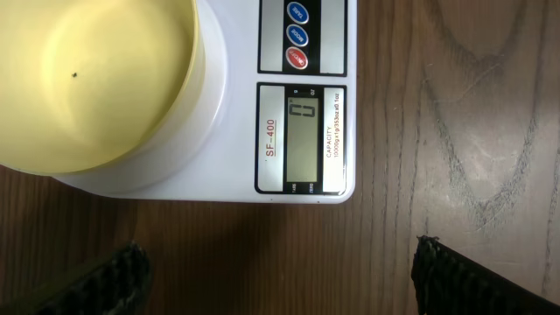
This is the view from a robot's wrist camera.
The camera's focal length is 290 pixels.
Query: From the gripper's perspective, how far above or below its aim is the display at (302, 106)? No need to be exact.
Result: 2 centimetres up.
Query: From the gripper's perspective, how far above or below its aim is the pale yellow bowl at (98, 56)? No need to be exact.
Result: 5 centimetres up.
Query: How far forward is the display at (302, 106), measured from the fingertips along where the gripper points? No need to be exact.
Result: Approx. 10 centimetres.
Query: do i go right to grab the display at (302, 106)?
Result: Yes
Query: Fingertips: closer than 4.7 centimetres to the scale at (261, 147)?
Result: No
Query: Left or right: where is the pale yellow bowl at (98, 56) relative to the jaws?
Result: It's left for the pale yellow bowl at (98, 56).
